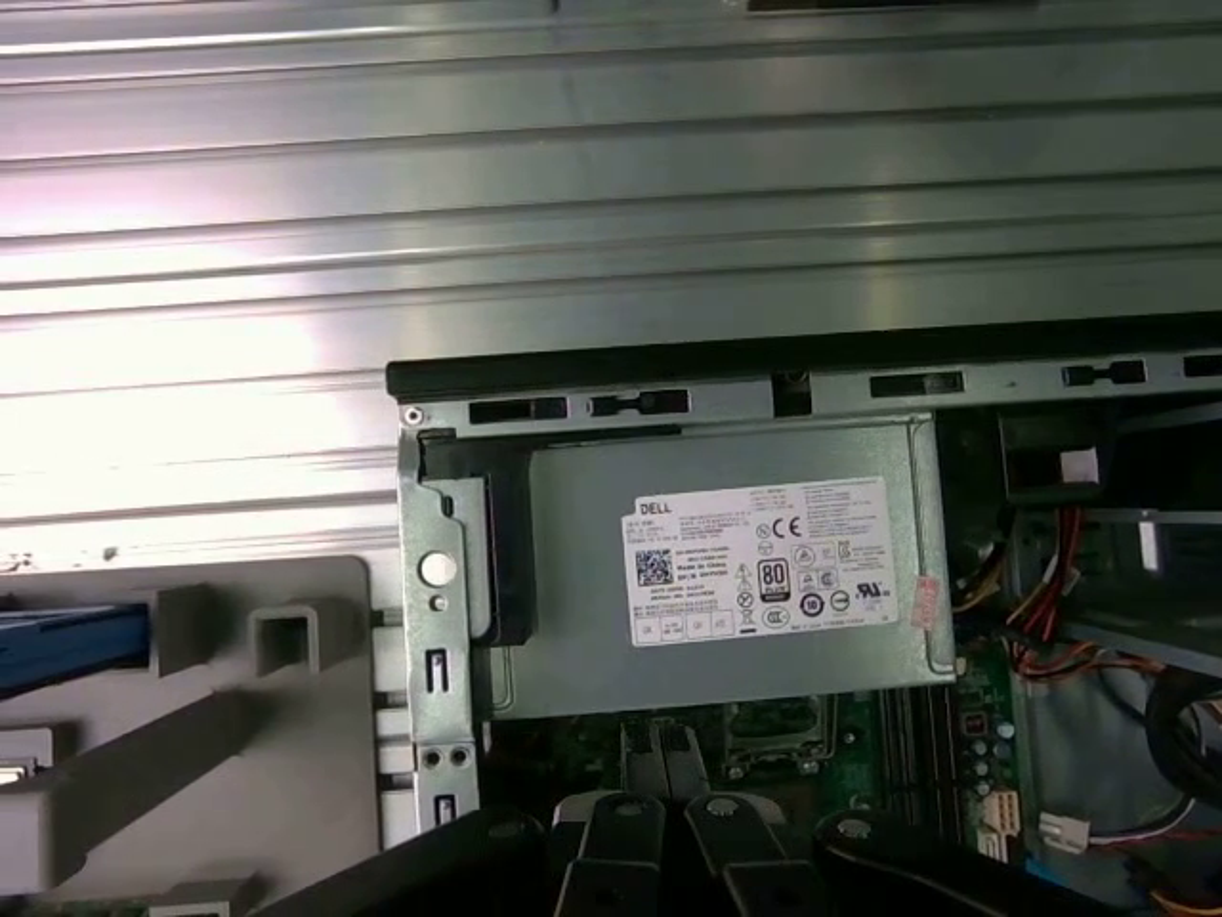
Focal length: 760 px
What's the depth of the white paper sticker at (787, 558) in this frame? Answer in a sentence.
The white paper sticker at (787, 558) sits about 21.7 cm away.
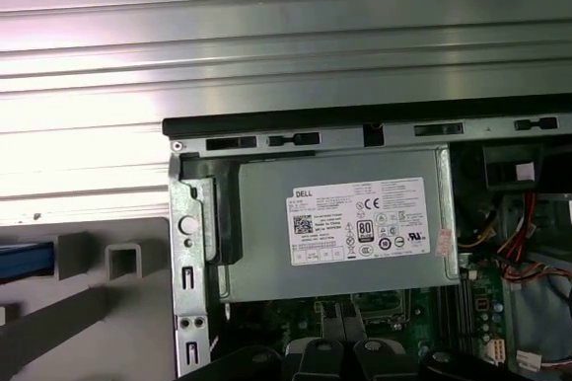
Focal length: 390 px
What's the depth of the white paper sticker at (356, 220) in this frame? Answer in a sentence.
The white paper sticker at (356, 220) sits about 21.6 cm away.
